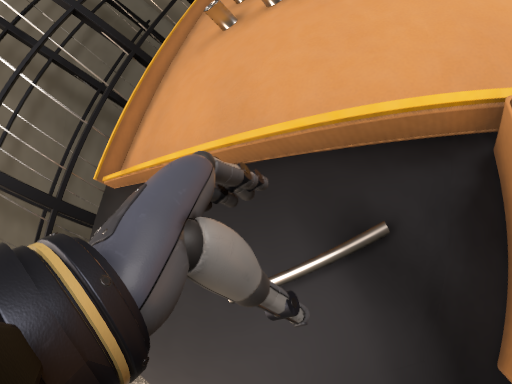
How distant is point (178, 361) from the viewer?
33.5cm

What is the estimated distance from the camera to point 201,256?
0.10 m

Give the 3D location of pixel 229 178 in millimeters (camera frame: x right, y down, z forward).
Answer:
(-18, -9, 164)

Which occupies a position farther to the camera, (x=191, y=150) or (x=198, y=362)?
(x=191, y=150)

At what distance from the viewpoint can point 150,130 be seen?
0.74 metres

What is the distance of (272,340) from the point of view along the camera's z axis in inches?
10.57

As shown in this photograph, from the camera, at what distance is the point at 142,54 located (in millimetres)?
1254

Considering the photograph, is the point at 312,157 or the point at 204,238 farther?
the point at 312,157

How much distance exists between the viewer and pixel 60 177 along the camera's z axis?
5.066ft

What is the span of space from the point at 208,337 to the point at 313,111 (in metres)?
0.38

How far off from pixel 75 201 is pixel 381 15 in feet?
7.14

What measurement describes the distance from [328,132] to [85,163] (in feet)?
6.86

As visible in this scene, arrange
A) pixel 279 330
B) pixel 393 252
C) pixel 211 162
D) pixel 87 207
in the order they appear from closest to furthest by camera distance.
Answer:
pixel 211 162, pixel 393 252, pixel 279 330, pixel 87 207

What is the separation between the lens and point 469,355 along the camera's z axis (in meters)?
0.14

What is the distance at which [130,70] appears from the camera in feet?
6.75

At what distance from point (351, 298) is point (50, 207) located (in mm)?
1198

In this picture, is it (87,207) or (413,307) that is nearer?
(413,307)

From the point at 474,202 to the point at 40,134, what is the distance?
2.31 meters

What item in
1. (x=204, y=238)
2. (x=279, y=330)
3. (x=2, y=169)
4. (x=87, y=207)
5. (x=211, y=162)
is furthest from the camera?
(x=87, y=207)

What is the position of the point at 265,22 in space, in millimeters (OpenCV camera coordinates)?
(27, -485, 598)

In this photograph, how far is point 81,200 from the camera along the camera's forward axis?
1688mm

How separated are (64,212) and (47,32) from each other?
3.073 feet

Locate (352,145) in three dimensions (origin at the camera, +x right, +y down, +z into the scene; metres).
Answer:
(0.126, -0.061, 0.305)
